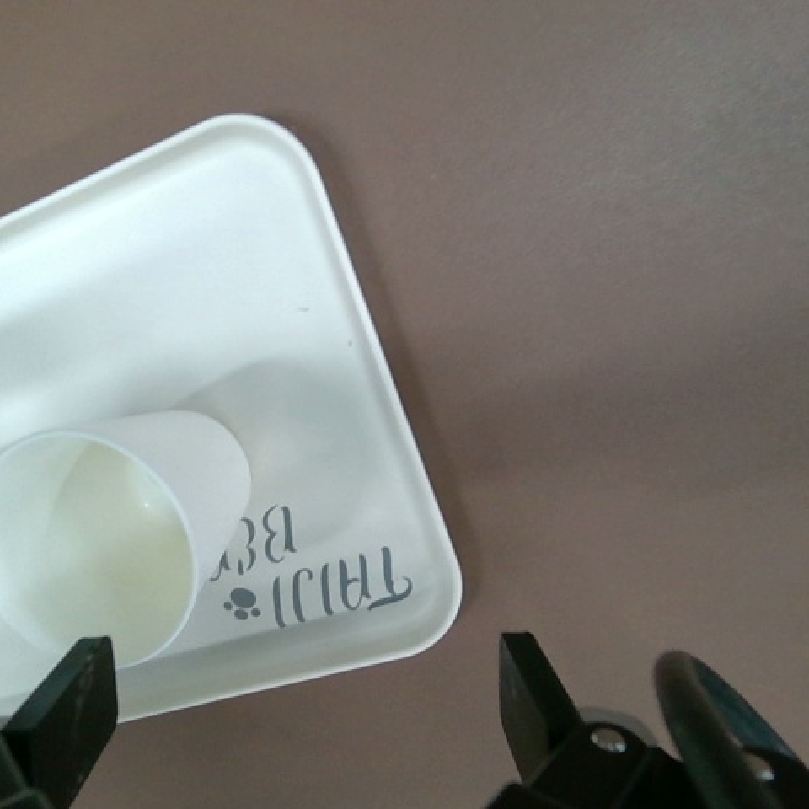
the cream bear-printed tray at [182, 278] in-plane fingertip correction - 0.054 m left; 0.099 m up.
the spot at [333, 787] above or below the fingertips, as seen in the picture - Below.
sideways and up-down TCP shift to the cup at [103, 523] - 0.085 m left; 0.003 m up.
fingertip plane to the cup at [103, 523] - 0.095 m.
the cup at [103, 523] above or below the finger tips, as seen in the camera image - Above.
